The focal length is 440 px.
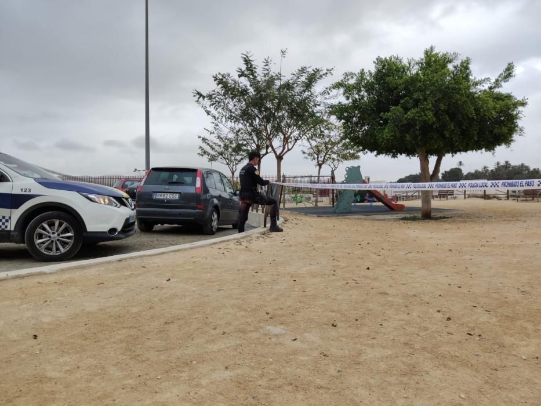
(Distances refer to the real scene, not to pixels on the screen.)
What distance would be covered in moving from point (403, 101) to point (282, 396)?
13.8 m

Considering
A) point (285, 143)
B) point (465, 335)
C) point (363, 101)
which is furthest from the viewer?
point (285, 143)

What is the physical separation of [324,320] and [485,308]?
1590 mm

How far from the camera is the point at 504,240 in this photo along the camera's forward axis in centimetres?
892

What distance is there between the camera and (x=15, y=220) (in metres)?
6.55

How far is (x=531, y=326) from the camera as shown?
3.70 m

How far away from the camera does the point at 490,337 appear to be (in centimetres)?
344

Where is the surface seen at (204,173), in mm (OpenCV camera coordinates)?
(-1501, -671, 10195)

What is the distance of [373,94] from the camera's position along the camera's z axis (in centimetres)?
1599

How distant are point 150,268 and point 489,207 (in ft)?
71.1

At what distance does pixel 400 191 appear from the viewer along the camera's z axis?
44500mm

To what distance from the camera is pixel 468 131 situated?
15.2 m

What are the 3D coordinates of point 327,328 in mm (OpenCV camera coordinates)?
(464, 1015, 3598)

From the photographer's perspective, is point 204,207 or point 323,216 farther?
point 323,216

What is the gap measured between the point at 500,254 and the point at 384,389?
533 centimetres

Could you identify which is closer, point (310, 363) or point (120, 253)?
point (310, 363)

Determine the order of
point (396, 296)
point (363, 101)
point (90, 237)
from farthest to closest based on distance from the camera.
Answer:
point (363, 101) > point (90, 237) > point (396, 296)

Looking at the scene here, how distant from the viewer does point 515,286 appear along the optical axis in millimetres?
4953

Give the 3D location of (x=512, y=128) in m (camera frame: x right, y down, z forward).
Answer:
(8.83, -2.71, 16.20)

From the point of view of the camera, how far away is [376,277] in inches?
214

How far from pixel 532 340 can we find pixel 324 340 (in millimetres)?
1600

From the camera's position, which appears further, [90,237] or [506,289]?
[90,237]

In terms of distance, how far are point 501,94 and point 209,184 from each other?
12194mm
